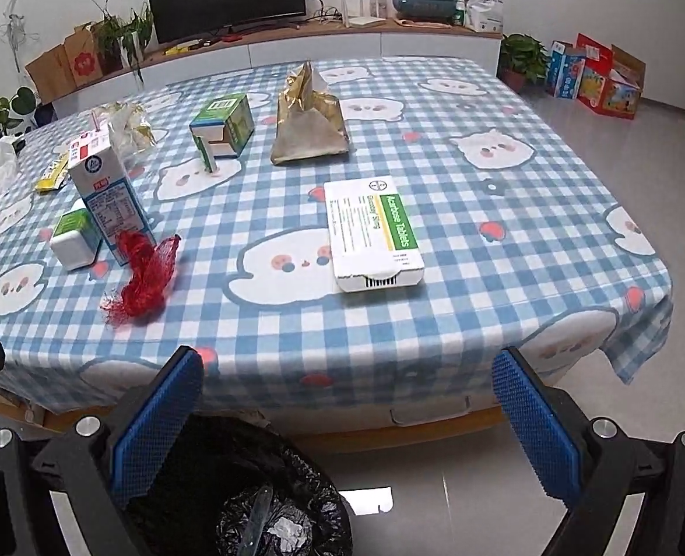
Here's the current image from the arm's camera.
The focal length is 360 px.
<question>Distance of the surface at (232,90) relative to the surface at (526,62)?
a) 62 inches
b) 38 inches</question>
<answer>a</answer>
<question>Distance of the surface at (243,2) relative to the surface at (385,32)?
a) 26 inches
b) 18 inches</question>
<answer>a</answer>
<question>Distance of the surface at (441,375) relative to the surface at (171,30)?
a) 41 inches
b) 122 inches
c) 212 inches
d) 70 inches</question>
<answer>d</answer>
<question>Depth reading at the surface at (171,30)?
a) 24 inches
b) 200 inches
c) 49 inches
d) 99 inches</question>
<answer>c</answer>
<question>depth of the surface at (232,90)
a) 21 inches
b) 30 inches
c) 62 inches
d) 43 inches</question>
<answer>a</answer>
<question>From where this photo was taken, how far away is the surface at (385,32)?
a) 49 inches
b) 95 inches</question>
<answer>a</answer>
